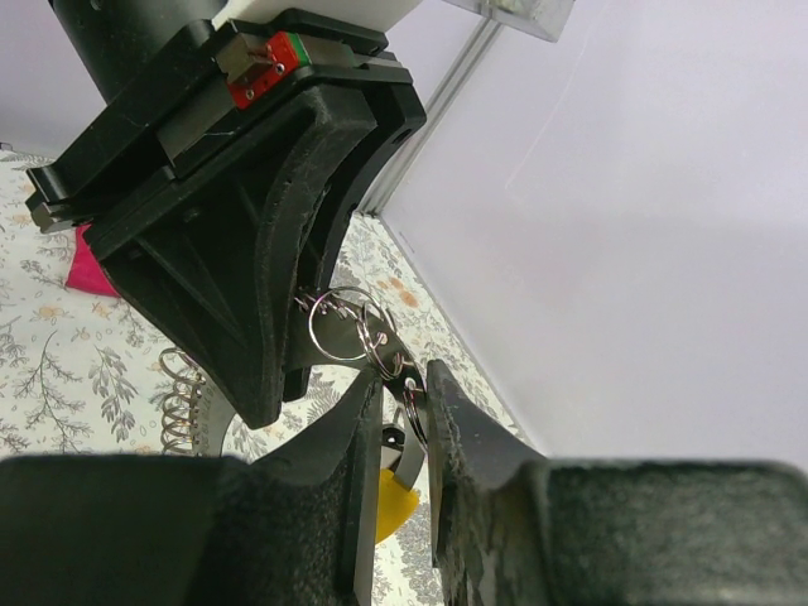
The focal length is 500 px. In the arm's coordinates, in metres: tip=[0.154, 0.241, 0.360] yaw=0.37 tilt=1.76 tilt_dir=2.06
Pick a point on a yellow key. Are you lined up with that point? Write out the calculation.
Yellow key: pixel (397, 501)
Where the gripper would land if lowered straight down: (406, 370)
Error right in the image ≈ 0.017 m
Error up in the image ≈ -0.020 m
Image right, in the arm's axes = (cos(yaw), sin(yaw)) = (cos(0.37), sin(0.37)) = (0.932, 0.362)
Image up, in the arm's axes = (-sin(yaw), cos(yaw)) = (-0.362, 0.932)
Move = error right × image right + error up × image up = 0.017 × (0.932, 0.362) + (-0.020) × (-0.362, 0.932) = (0.023, -0.012) m
Goal = tip + move = (0.154, 0.241) + (0.023, -0.012) = (0.177, 0.229) m
Distance to move = √(0.023² + (-0.012)²) = 0.026 m
Lined up (within 0.02 m)? 0.026 ≥ 0.02, so no
